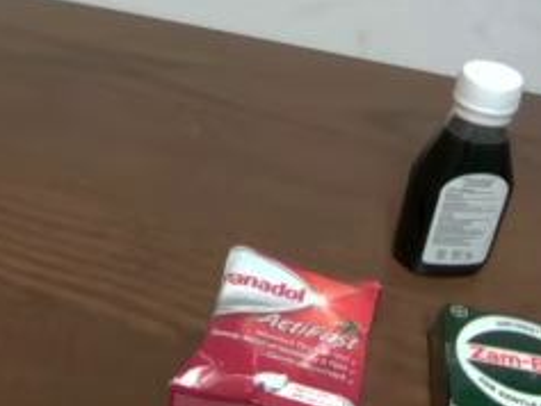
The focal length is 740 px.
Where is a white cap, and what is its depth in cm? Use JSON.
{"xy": [489, 83], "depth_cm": 33.5}
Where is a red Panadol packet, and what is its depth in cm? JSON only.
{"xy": [268, 384], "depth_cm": 26.7}
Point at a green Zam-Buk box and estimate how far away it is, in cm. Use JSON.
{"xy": [514, 400], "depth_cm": 28.6}
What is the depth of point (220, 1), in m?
0.63
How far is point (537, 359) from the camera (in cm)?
30.6
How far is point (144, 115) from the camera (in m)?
0.50
